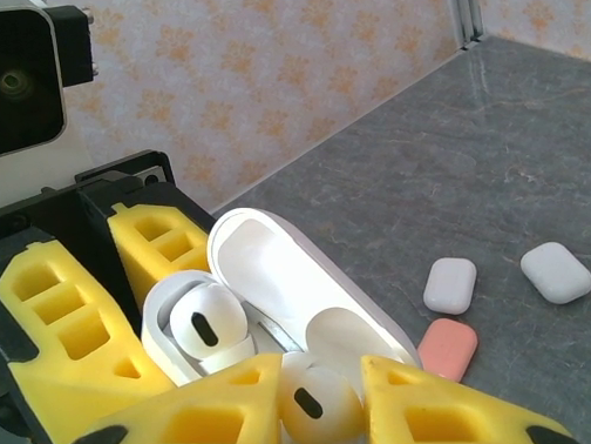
| camera-to-spot at pixel x=144, y=278 distance | 13.6 centimetres. |
| camera-to-spot at pixel x=350, y=403 distance | 8.6 centimetres. |
| shallower of the spot at pixel x=415, y=76 and the spot at pixel x=19, y=182 | The spot at pixel x=19, y=182. |
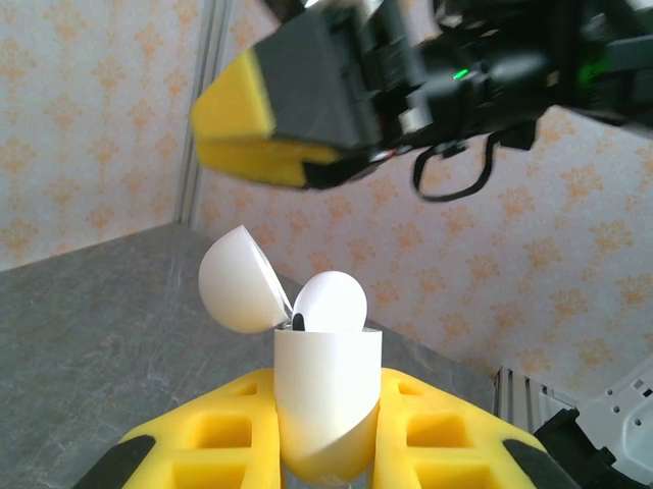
| camera-to-spot at pixel x=30, y=42 distance | 51.8 centimetres. |
| camera-to-spot at pixel x=104, y=107 distance | 64.7 centimetres. |
| shallower of the spot at pixel x=284, y=58 and the spot at pixel x=139, y=345 | The spot at pixel x=284, y=58. |
